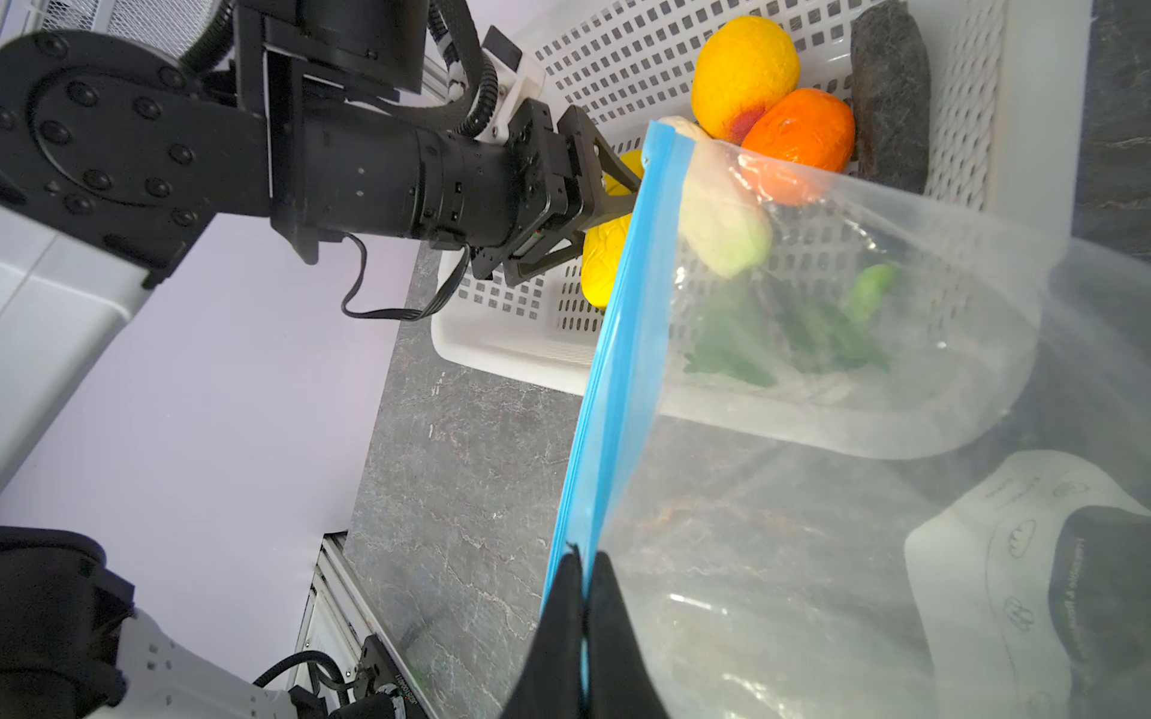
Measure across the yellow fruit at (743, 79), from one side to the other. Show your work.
Real size ≈ 5.7 cm
Edge pixels: (706, 42), (771, 107)
Apparent size = sqrt((771 - 706)^2 + (107 - 42)^2) = 92 px
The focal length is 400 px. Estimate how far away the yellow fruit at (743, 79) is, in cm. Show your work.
Distance = focal length * real size / apparent size = 400 * 5.7 / 92 = 24.8 cm
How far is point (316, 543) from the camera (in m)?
0.660
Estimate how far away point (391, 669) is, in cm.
45.8
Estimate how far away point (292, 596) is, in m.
0.649
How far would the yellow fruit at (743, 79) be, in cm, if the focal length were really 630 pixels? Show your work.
Distance = focal length * real size / apparent size = 630 * 5.7 / 92 = 39.0 cm
